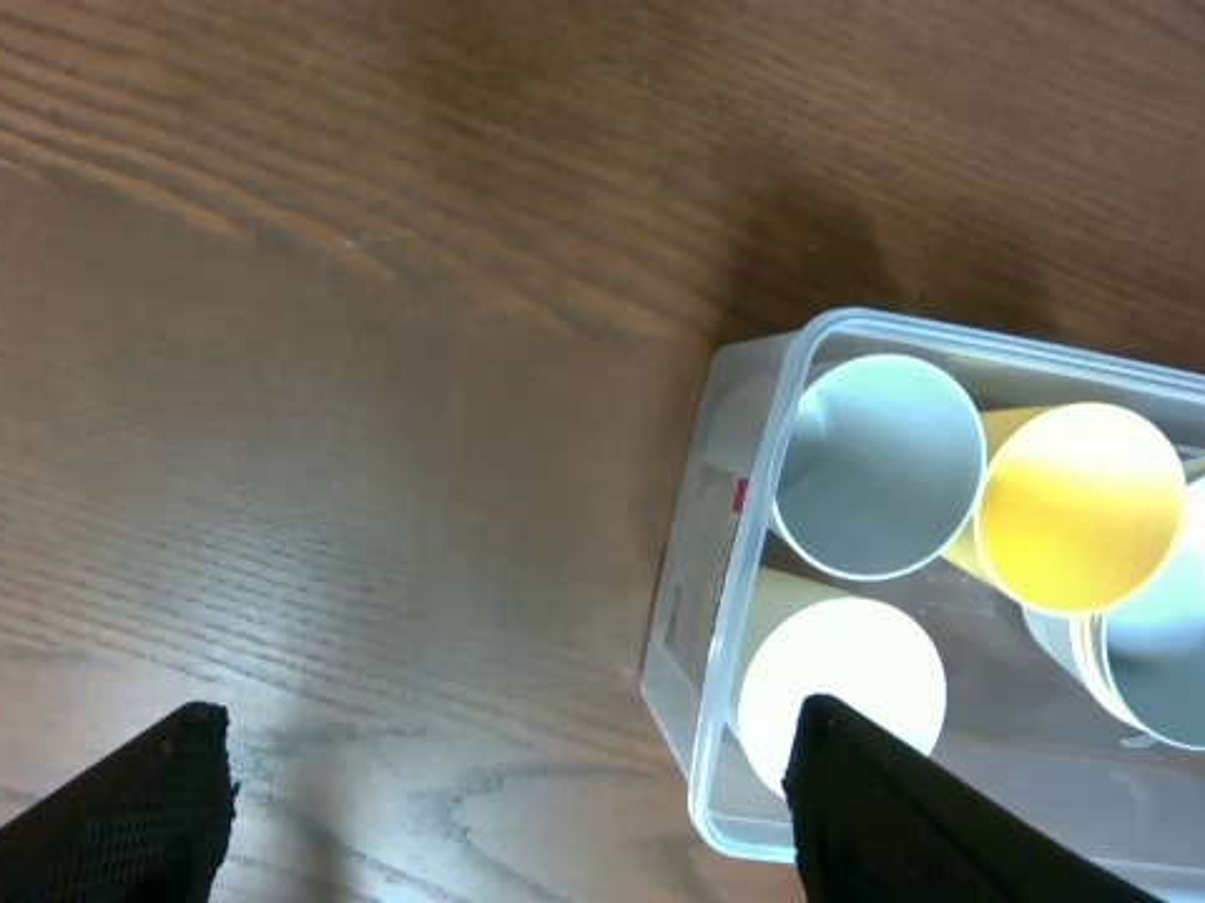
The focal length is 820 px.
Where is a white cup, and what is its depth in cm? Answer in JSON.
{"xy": [879, 480], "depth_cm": 31.3}
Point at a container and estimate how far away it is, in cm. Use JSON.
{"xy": [1158, 811], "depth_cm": 41.4}
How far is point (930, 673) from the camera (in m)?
0.280
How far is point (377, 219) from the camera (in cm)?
32.6
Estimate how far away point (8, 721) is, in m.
0.333
